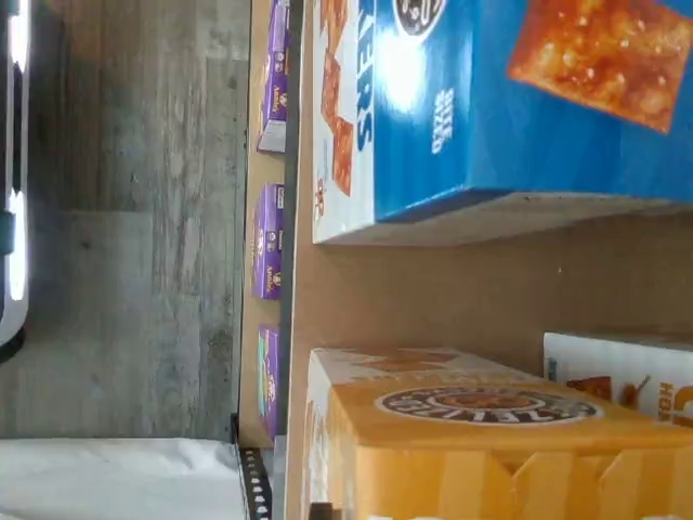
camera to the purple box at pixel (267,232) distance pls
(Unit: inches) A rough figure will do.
30 inches
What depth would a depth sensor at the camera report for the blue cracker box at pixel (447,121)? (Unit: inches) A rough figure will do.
6 inches
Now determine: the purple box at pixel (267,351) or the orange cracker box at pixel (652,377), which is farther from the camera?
The purple box
